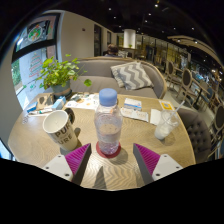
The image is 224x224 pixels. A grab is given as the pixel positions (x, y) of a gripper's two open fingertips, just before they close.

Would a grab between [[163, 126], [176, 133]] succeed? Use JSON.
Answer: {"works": false, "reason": "finger_hits_object"}

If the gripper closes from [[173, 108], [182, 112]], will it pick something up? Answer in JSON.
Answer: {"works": true}

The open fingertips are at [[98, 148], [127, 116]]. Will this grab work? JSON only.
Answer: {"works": false, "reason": "misses"}

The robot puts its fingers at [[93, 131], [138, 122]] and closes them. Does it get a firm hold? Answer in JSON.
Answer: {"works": false, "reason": "misses"}

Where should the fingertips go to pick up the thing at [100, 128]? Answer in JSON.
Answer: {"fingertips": [[91, 109], [124, 110]]}

